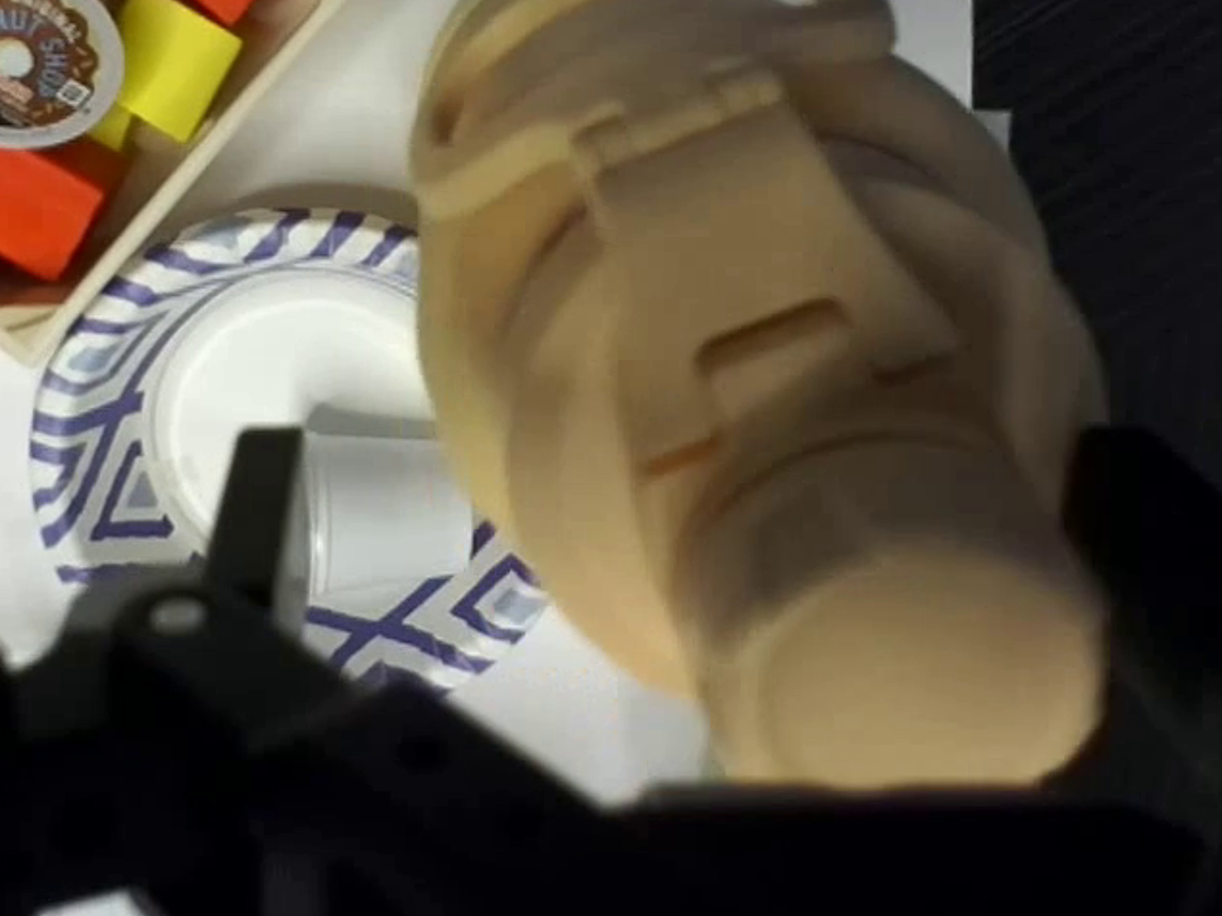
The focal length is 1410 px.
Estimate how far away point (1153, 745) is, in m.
1.357
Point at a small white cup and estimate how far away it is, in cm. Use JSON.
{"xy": [389, 508], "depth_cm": 38.4}
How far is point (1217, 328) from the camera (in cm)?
126.9
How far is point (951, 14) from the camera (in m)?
0.382
